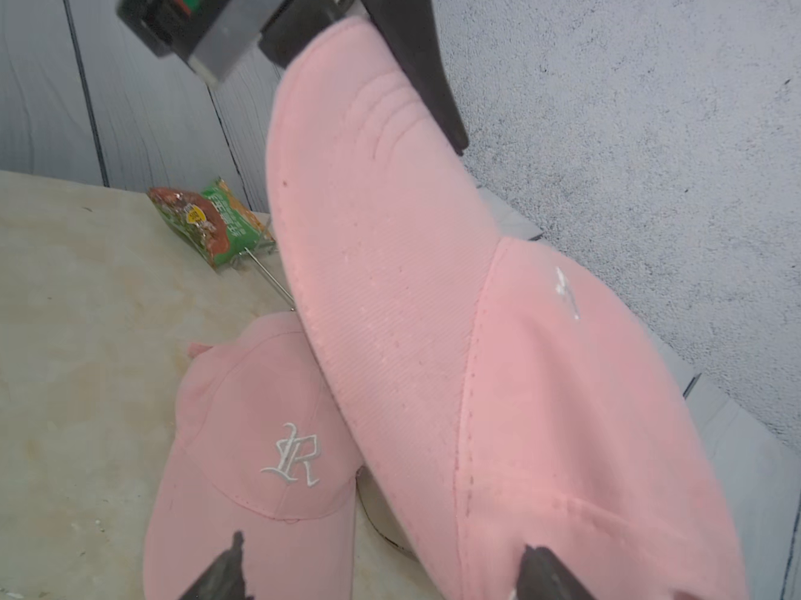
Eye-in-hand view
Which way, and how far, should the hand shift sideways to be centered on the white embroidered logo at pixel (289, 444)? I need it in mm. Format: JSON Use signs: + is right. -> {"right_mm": -76}
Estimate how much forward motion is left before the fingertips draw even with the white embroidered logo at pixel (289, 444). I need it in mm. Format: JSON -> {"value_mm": 171}
